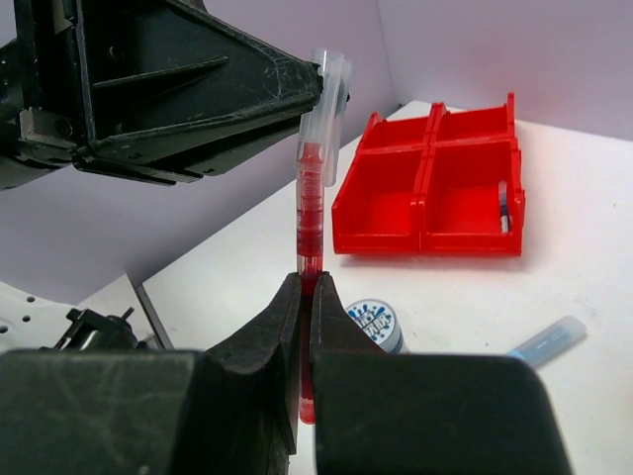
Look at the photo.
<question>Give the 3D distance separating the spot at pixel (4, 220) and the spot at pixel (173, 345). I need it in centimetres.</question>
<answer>My estimate is 31.7 centimetres.</answer>
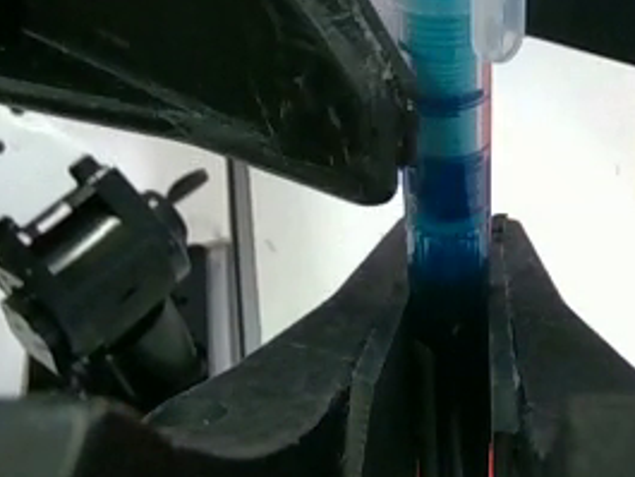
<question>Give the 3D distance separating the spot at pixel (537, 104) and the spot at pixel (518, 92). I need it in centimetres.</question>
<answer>My estimate is 2.1 centimetres.</answer>
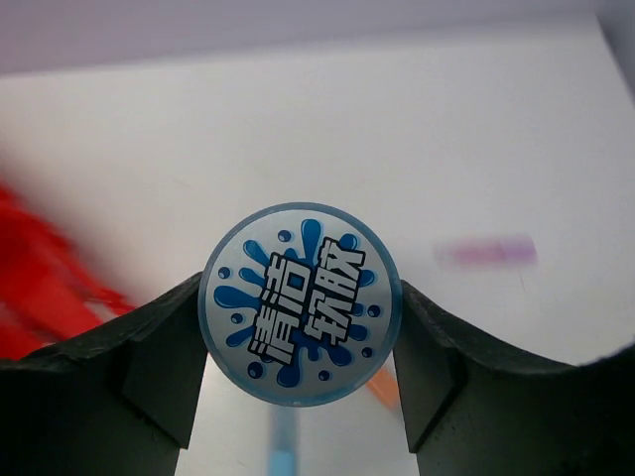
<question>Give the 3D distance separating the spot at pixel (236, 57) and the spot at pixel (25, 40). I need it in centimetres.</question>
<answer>My estimate is 19.6 centimetres.</answer>
